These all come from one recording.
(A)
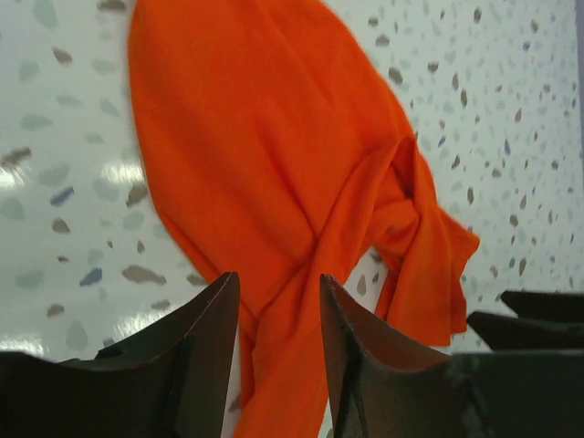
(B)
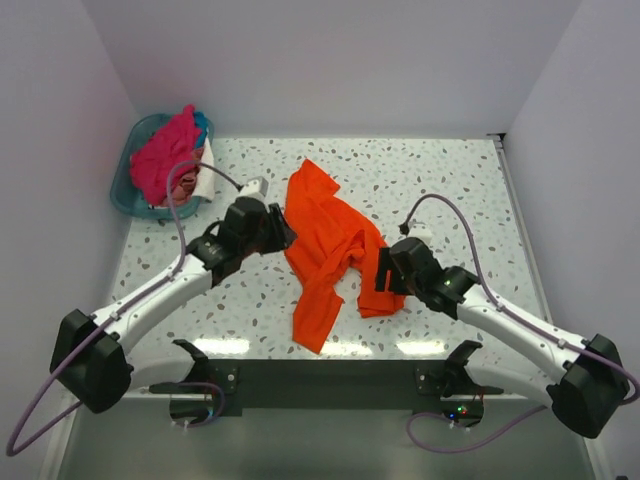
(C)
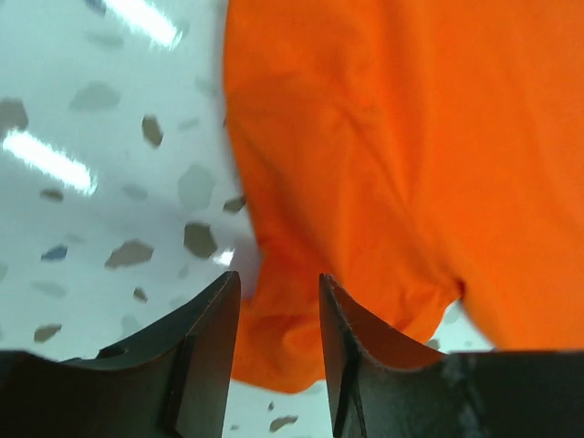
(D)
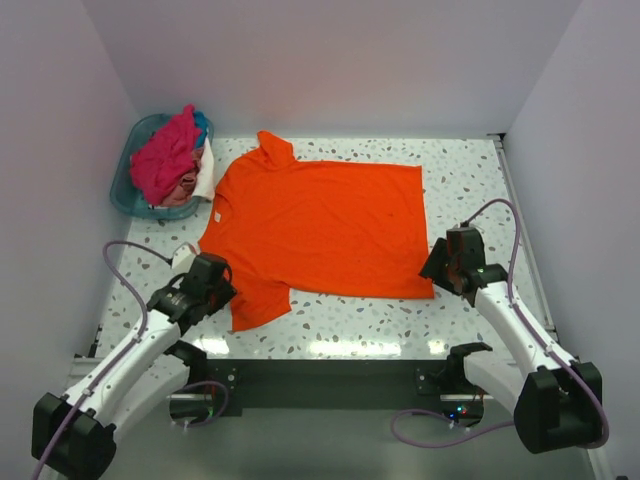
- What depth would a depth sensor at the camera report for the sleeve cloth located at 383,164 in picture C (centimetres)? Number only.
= 19.7
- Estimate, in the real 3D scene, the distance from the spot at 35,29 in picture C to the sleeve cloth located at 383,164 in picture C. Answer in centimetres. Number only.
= 16.8
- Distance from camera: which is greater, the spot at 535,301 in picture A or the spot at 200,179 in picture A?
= spot at 535,301 in picture A
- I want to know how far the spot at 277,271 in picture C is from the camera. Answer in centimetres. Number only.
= 19.2
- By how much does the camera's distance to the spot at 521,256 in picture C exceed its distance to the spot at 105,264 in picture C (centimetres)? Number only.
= 9.2
